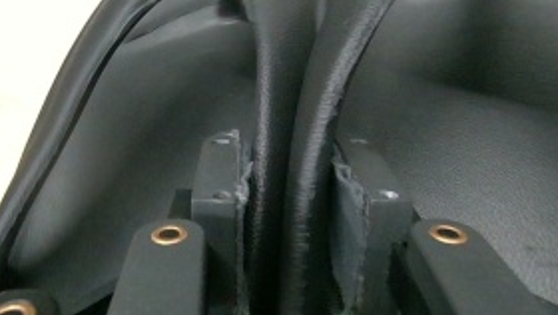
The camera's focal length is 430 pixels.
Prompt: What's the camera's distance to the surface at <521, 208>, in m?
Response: I'd say 0.104 m.

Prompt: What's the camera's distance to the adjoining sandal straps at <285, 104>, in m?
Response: I'd say 0.098 m.

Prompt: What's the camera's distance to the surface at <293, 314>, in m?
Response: I'd say 0.082 m.

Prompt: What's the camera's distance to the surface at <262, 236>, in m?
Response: I'd say 0.084 m.

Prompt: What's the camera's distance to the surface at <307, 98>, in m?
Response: I'd say 0.095 m.

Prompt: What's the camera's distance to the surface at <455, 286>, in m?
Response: I'd say 0.059 m.

